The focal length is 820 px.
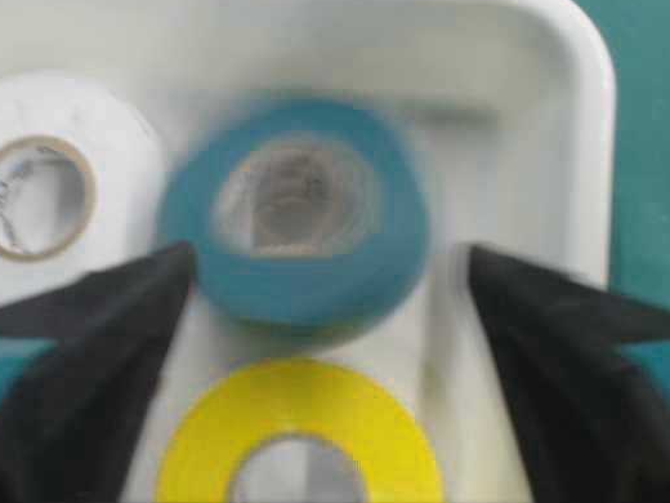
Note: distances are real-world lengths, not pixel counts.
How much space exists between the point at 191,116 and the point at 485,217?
0.291ft

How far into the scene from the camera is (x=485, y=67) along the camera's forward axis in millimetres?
215

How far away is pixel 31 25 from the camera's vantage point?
8.63 inches

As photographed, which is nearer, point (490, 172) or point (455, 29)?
point (455, 29)

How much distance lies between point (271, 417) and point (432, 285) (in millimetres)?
58

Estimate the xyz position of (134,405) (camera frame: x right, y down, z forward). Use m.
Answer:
(-0.033, 0.026, 0.136)

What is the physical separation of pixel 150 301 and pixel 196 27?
10.0 cm

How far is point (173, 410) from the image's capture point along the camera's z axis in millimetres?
229

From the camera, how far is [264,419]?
0.208 metres

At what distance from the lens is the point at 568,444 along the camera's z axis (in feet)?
0.419

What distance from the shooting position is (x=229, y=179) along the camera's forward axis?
0.186 meters

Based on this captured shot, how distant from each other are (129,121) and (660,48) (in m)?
0.151

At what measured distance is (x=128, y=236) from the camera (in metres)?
0.214

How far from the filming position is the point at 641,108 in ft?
0.769

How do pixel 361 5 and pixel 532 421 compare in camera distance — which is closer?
pixel 532 421

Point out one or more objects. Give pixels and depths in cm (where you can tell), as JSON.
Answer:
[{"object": "teal roll", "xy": [287, 297]}, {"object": "white roll", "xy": [92, 118], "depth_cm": 22.0}, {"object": "yellow roll", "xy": [298, 394], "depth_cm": 20.8}]

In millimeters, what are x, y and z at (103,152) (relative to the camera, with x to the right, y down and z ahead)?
(-62, -26, 218)

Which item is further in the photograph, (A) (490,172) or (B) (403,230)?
(A) (490,172)
